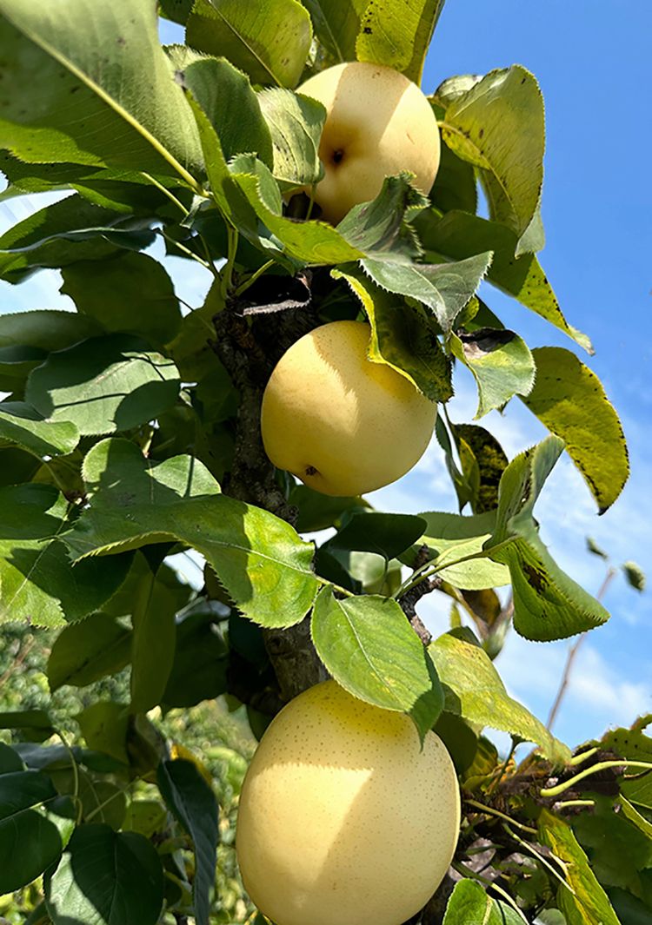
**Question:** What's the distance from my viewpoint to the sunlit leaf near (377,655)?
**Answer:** About 58.1 cm

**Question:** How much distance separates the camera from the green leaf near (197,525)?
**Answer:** About 58.6 cm

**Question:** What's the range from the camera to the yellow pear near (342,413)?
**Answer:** About 61.6 cm

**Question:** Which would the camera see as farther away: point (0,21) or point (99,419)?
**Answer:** Point (99,419)

